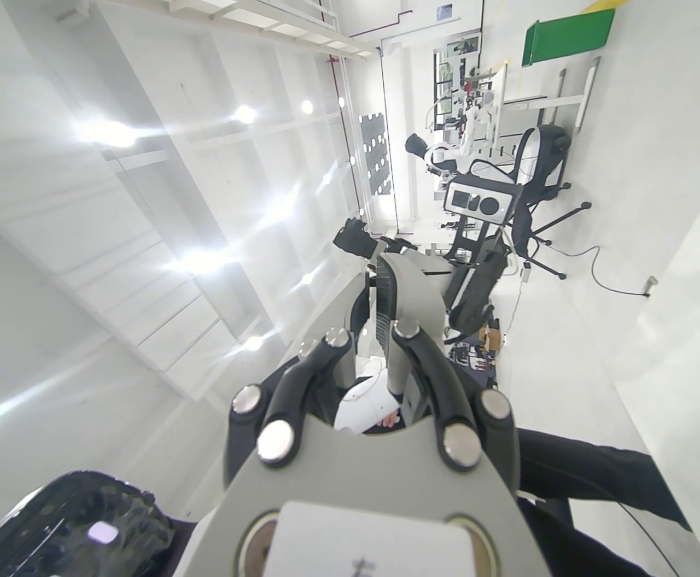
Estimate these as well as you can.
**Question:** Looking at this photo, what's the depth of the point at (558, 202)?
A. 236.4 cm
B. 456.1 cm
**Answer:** A

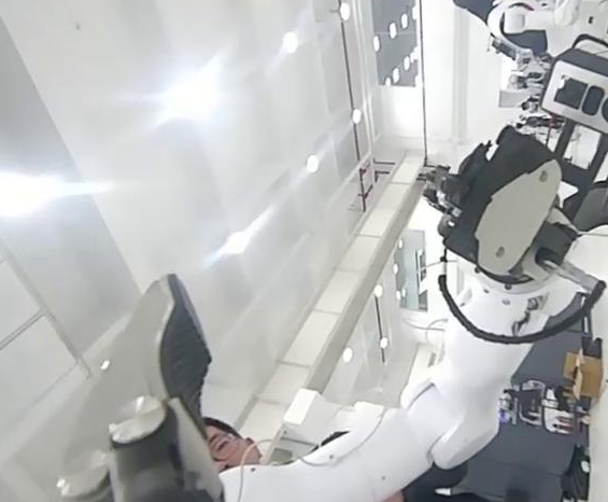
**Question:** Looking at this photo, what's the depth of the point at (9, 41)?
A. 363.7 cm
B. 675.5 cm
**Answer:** A

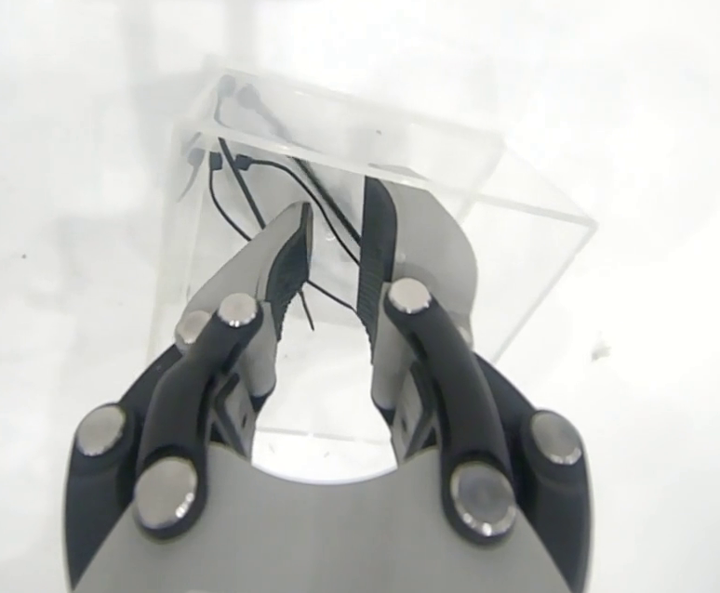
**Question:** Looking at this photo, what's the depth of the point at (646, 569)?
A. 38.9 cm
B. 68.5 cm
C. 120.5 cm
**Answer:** A

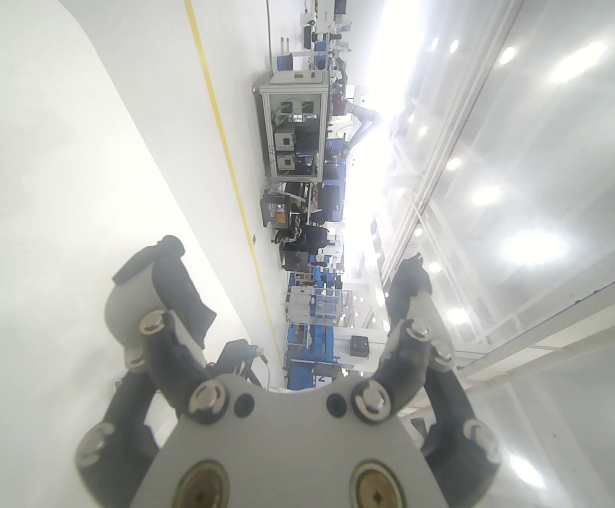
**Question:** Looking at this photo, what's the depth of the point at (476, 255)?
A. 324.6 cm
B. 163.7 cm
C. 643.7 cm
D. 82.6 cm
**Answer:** C

